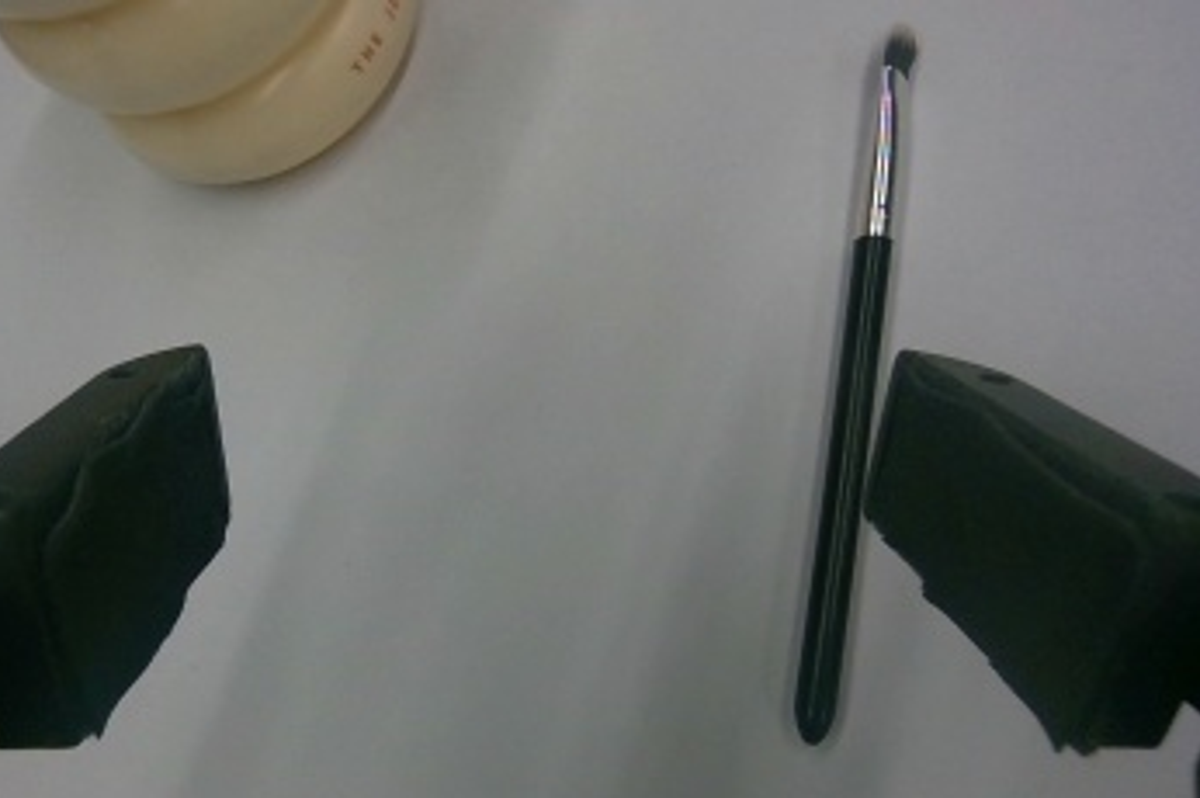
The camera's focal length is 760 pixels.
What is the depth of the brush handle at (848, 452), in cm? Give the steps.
True span ≈ 10.7 cm
Opposite edges: (810, 744), (876, 238)
Span in the image = √((876 − 810)² + (744 − 238)²) = 510 px
Distance = focal length × true span ÷ span in the image = 760 × 10.7 ÷ 510 = 15.9 cm
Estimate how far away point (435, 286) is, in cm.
19.7
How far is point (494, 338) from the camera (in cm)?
18.8
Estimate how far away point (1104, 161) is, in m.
0.157
